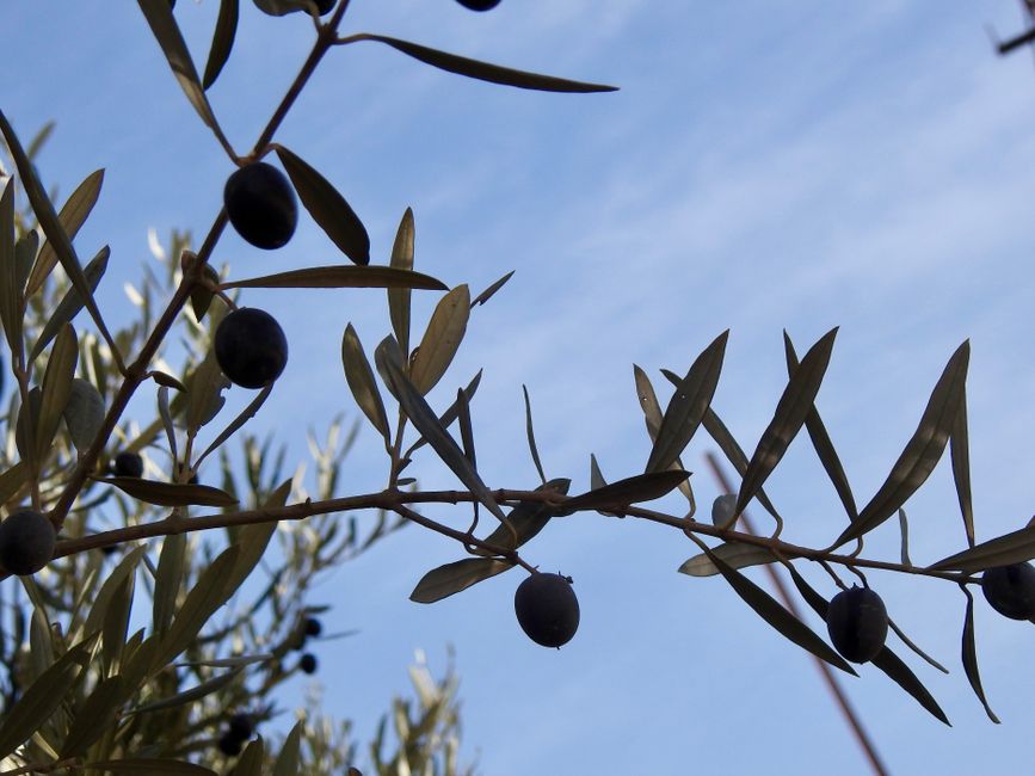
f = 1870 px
the olive leaf at (x=484, y=68) overall length: 5.6 centimeters
